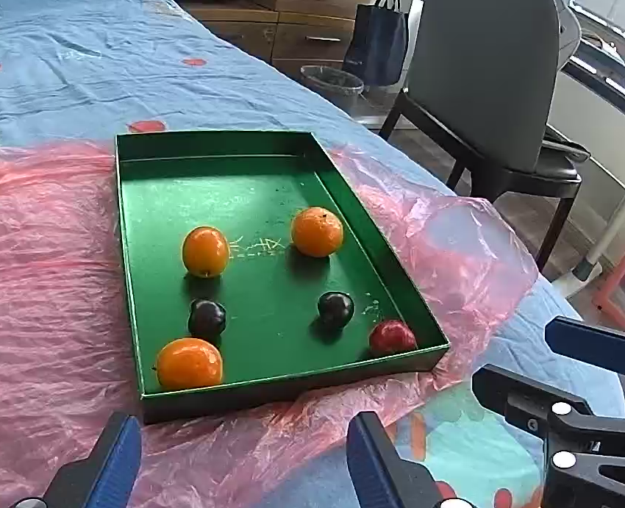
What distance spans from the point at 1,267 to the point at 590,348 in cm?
38.5

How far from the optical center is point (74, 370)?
0.251 m

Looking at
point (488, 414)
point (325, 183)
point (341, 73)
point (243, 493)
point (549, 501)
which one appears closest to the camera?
point (549, 501)

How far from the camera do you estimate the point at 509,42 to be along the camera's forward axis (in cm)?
79.7

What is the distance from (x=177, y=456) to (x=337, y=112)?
591 mm

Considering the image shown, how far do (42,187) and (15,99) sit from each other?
0.287m

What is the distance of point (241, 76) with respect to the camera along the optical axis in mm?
715

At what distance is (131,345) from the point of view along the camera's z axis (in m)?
0.283

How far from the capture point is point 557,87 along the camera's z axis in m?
1.428

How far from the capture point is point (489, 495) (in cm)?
25.8

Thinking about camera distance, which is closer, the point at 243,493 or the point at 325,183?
the point at 243,493

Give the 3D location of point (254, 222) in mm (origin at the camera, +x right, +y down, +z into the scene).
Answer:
(-53, -29, 411)

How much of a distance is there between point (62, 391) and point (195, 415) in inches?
3.37

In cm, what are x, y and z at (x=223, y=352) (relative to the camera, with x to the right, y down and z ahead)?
(-6.0, 6.7, 29.9)

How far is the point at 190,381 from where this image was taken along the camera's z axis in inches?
9.78

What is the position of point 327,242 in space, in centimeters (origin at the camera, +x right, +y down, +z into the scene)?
(1.3, -0.9, 37.8)

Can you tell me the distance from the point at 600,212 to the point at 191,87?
1.425 metres

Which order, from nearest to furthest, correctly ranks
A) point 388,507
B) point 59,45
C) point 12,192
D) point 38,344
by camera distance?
point 388,507 → point 38,344 → point 12,192 → point 59,45

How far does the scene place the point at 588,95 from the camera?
1335mm

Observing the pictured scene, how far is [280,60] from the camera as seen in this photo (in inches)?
68.64

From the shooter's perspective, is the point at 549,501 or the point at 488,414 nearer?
the point at 549,501

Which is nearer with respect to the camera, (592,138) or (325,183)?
(325,183)
